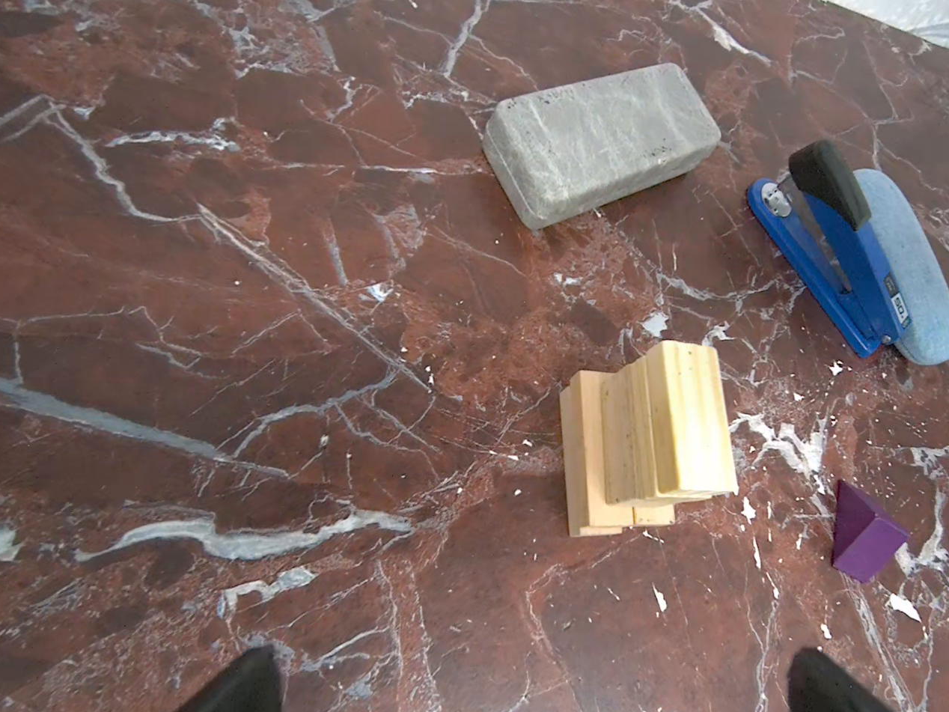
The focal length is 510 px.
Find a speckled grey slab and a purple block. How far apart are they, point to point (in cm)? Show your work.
Speckled grey slab: at (578, 144), depth: about 30.4 cm
Purple block: at (868, 537), depth: about 31.6 cm
Difference in the image plane: about 29.0 cm
Depth difference = 31.6 - 30.4 = 1.2 cm
Straight-line distance = sqrt(difference in the image plane^2 + depth difference^2) = sqrt(29.0^2 + 1.2^2) = 29.0 cm
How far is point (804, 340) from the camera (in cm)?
37.7
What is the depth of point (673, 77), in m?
0.355
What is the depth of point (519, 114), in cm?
29.3
